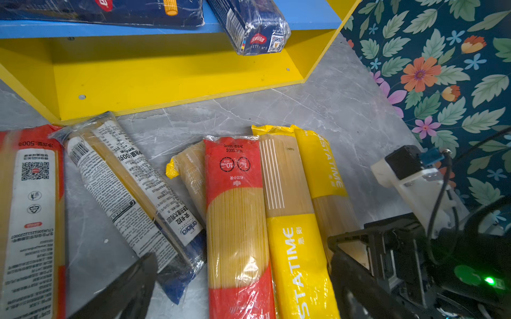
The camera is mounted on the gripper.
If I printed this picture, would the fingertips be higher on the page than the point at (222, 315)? yes
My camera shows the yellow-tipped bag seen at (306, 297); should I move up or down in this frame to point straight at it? down
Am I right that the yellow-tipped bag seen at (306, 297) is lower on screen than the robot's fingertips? yes
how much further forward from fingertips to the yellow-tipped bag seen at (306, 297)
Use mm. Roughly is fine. 66mm
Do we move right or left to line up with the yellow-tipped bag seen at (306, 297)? right
